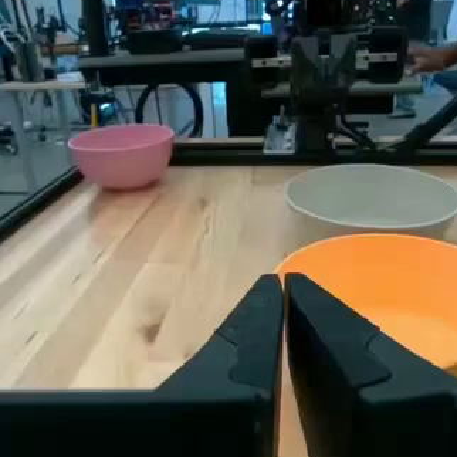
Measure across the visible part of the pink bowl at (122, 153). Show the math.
Physical size ≈ 13.1 cm
Edge pixels: (74, 157), (169, 157)
Size in the image = 169 − 74 = 95 px
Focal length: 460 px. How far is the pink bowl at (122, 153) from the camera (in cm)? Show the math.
Distance from the camera = focal length × physical size ÷ size in the image = 460 × 13.1 ÷ 95 = 63.4 cm
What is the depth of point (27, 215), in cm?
59.0
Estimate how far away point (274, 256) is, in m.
0.476
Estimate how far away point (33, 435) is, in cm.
3.4
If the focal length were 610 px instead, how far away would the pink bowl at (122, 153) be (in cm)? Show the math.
Distance from the camera = focal length × physical size ÷ size in the image = 610 × 13.1 ÷ 95 = 84.1 cm
